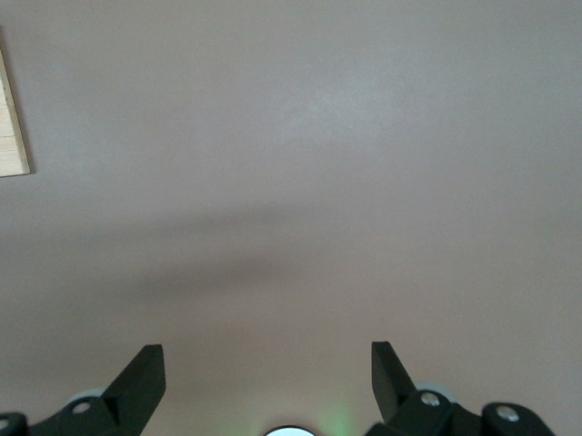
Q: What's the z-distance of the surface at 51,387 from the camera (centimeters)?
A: 68.3 centimeters.
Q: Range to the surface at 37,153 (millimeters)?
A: 603 millimeters.
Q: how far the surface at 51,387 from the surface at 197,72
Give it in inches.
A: 26.1 inches.
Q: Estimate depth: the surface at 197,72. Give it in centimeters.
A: 57.8 centimeters.
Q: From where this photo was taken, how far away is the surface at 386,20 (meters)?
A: 0.561 meters.
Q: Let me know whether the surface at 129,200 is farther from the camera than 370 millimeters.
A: Yes.
